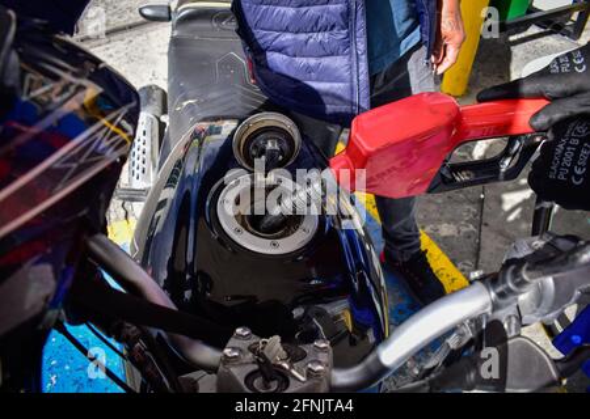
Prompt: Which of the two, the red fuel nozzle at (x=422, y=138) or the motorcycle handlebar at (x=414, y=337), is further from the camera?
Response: the red fuel nozzle

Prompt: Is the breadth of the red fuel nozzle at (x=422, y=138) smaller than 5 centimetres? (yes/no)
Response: no

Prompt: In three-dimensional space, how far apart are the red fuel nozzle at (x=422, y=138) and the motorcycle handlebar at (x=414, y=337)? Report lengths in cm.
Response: approx. 28 centimetres

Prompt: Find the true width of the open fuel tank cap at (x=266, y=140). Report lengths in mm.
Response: approx. 84 millimetres

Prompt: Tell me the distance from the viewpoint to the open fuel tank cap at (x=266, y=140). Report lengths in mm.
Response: approx. 1116 millimetres

